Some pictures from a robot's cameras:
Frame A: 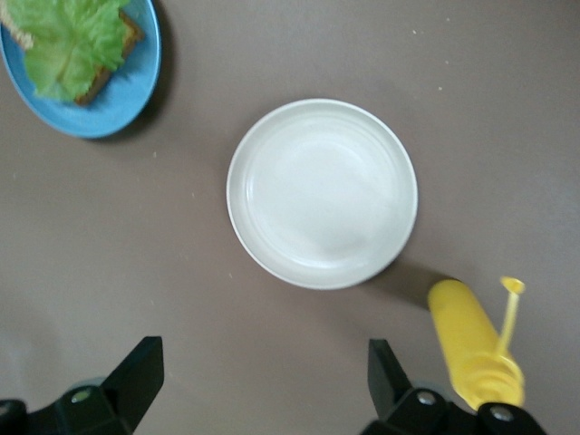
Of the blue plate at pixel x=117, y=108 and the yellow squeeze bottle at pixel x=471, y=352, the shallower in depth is the yellow squeeze bottle.
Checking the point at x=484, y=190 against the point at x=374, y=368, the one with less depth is the point at x=374, y=368.
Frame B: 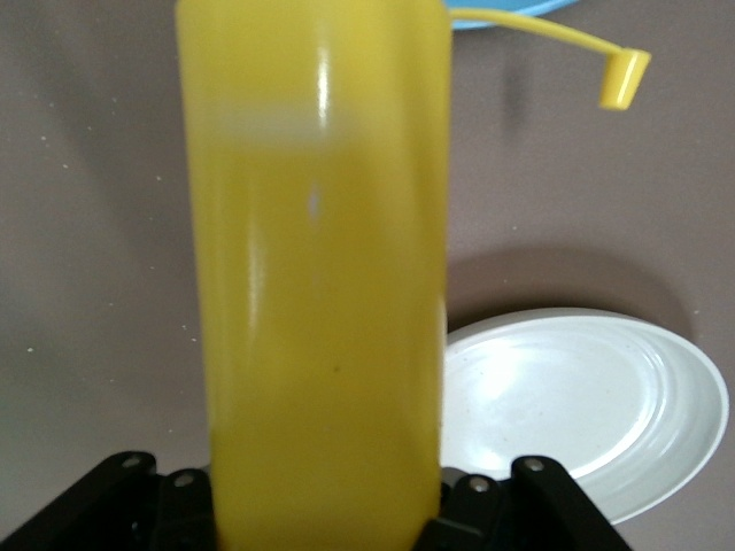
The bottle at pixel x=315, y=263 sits 72 millimetres from the camera.
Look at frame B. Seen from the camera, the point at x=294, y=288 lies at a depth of 72 millimetres.
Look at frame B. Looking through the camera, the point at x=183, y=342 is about 231 millimetres away.
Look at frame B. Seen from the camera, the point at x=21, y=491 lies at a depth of 305 millimetres.
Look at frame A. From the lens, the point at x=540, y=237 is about 352 millimetres away.
